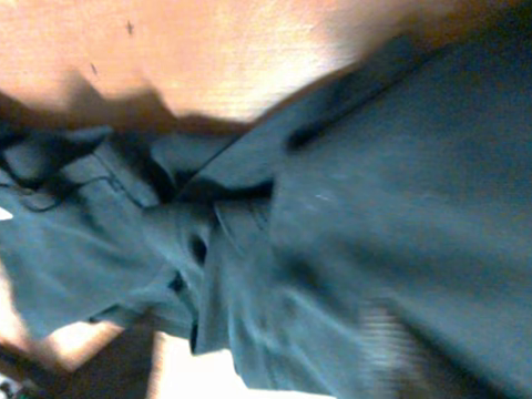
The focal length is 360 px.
the dark fabric at pixel (416, 197) relative offset (hand frame): right 5.4cm, up 1.8cm and forward 4.6cm
